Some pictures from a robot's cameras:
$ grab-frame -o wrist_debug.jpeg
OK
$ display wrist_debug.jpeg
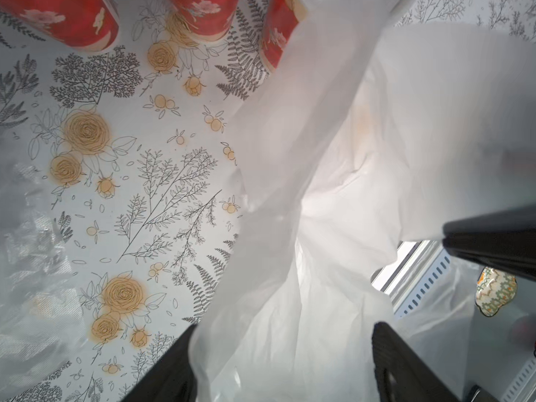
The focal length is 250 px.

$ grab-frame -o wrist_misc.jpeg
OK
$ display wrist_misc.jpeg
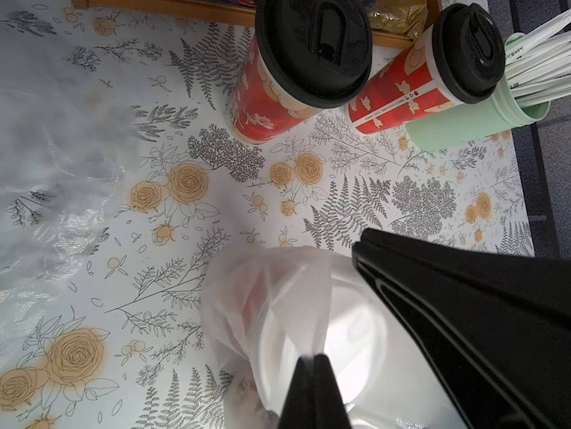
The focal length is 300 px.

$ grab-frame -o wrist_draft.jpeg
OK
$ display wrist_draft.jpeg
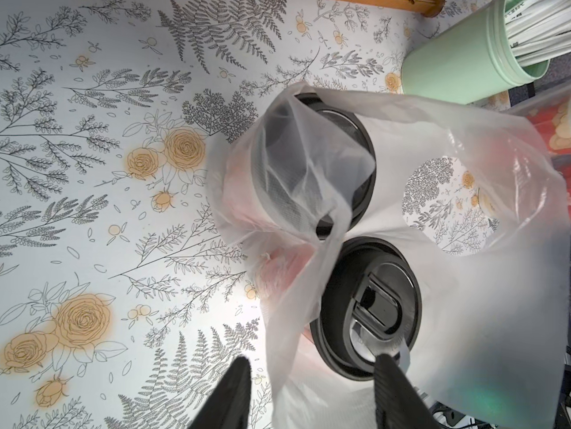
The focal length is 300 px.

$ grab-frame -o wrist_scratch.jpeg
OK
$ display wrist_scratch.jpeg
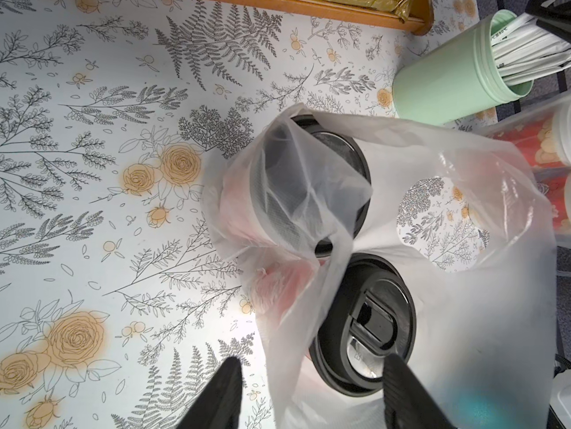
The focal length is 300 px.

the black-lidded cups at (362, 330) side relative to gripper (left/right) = right
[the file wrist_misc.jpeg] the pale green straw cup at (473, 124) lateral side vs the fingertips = right
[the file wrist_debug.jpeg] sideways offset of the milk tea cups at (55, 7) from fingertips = left: 0.15 m
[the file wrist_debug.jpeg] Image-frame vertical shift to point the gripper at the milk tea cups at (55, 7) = up
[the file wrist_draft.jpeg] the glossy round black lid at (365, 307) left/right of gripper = right
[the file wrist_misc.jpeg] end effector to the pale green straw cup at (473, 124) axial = 0.33 m
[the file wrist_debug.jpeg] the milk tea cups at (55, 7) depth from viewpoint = 0.16 m
